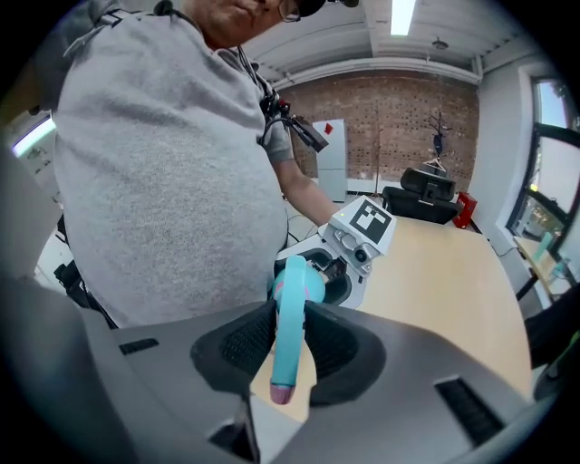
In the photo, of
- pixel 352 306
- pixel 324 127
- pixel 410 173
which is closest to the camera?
pixel 352 306

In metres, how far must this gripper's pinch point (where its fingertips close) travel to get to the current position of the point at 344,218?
0.139

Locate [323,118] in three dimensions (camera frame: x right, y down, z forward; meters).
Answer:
(0.743, -2.521, 2.362)

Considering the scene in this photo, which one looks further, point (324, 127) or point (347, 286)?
point (324, 127)

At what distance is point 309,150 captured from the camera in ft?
9.425

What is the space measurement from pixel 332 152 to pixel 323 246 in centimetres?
263.6

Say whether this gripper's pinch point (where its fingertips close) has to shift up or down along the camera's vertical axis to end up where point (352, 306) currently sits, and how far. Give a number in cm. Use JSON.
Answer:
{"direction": "down", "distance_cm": 4.6}

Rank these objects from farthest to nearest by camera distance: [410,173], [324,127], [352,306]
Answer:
[324,127] > [410,173] > [352,306]

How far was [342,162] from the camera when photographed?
2.235 m

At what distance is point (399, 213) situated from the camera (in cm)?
80.9

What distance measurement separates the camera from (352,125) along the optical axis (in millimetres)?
2174

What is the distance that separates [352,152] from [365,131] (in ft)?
1.705

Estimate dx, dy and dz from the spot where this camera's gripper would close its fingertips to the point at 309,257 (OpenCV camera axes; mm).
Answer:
(40, -18, 102)

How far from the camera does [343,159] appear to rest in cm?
219.1

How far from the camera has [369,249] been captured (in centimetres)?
17.0

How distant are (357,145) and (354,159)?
0.316 metres

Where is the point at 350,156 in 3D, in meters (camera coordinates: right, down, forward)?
(1.348, -1.727, 2.591)

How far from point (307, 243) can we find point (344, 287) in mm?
88

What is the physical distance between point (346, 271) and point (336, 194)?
279.9cm

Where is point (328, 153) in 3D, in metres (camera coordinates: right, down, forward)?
(0.740, -1.513, 2.253)

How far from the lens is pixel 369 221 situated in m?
0.178

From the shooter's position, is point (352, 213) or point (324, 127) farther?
point (324, 127)

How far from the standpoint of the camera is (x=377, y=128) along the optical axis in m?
1.967

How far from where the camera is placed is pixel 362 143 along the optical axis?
2299 mm

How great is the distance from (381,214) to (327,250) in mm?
99
